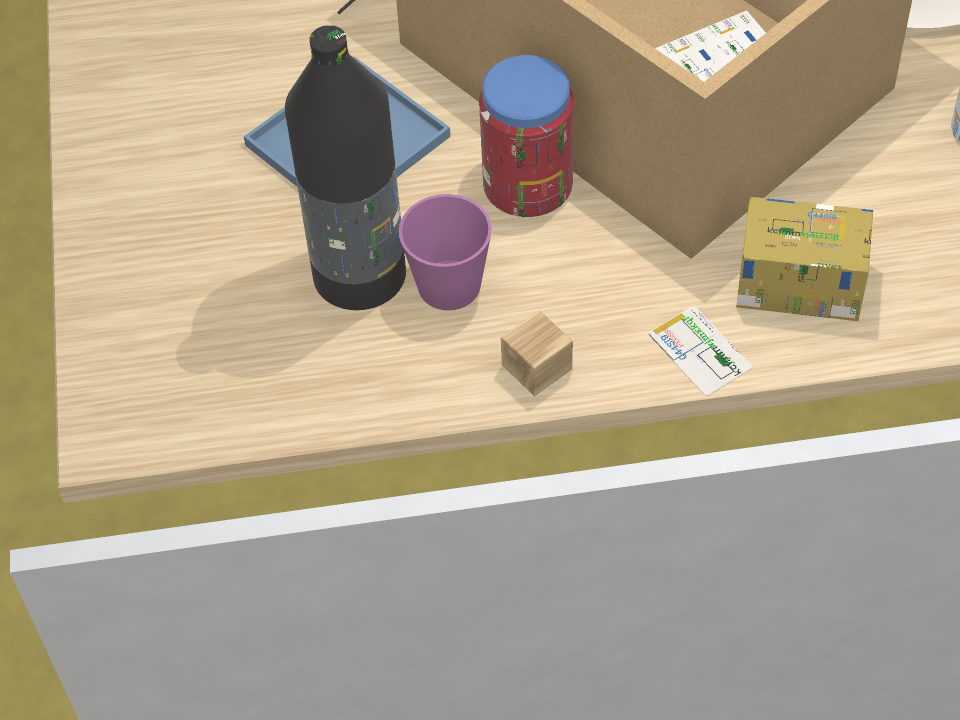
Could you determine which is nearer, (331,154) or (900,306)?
(331,154)

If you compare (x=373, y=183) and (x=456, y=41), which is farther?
(x=456, y=41)

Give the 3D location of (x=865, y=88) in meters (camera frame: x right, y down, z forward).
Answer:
(0.373, -0.263, 1.919)

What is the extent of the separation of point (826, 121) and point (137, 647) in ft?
2.664

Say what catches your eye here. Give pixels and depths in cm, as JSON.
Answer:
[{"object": "block", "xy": [537, 353], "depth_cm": 174.7}, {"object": "bottle", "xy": [346, 176], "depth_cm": 168.2}]

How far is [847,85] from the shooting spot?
188.3 cm

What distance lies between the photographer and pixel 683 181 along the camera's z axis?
1785mm

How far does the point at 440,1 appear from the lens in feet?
6.283

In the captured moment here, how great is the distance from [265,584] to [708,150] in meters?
0.542

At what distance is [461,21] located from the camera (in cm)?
190.8

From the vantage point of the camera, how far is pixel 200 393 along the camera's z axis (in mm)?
1789

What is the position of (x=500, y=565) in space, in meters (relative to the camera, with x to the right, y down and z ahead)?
(0.017, 0.169, 1.628)

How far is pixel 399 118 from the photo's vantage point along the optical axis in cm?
196.8

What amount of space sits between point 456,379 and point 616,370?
144 millimetres

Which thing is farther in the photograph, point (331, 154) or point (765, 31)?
point (765, 31)

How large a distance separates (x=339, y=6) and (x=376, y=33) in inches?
2.22

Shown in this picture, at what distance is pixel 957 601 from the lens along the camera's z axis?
5.911 ft

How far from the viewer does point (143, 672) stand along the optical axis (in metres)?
1.691
